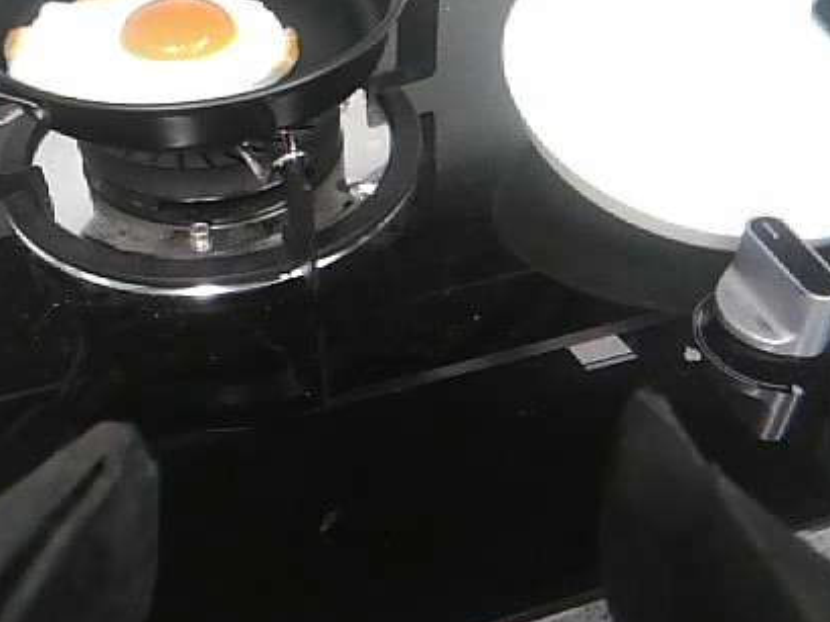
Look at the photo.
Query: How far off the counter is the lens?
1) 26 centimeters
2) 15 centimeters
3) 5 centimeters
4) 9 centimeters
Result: 1)
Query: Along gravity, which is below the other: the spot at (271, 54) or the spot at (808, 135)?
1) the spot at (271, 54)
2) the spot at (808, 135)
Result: 2)
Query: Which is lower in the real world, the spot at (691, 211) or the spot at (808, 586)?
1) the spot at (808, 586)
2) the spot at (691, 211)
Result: 2)
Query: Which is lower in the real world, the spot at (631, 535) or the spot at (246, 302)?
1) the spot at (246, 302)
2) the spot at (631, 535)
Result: 1)
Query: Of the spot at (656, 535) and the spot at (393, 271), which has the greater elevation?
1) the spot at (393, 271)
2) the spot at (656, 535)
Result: 2)
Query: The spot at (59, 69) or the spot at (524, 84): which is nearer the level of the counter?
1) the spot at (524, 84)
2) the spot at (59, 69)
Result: 1)
